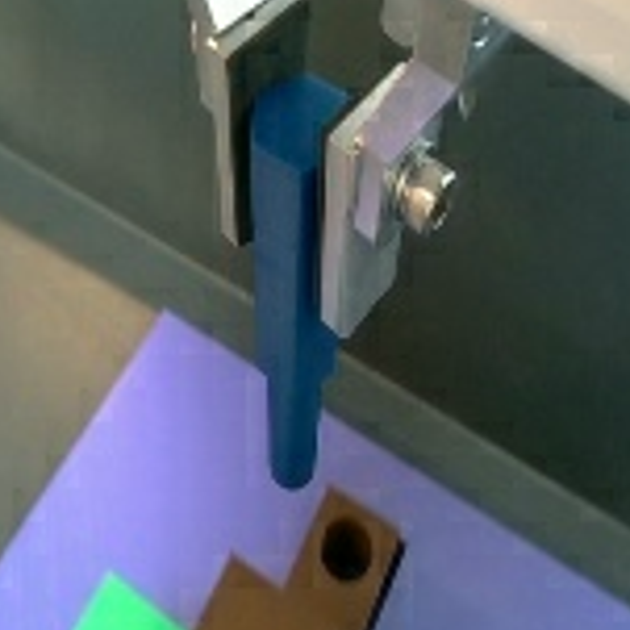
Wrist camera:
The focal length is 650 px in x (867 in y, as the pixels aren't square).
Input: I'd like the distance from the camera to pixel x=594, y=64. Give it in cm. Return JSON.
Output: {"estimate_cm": 7.0}
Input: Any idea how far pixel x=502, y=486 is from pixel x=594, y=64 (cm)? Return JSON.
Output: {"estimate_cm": 26.9}
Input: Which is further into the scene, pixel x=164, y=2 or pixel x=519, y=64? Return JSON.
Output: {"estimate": "pixel x=164, y=2"}
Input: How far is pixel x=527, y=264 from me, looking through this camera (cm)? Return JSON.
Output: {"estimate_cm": 28.7}
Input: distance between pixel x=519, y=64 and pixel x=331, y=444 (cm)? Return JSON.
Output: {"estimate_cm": 13.1}
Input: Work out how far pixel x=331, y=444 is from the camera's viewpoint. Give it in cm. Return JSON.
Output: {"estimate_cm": 26.4}
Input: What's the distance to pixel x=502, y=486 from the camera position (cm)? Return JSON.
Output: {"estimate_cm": 31.9}
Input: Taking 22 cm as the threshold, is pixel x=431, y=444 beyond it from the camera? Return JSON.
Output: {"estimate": true}
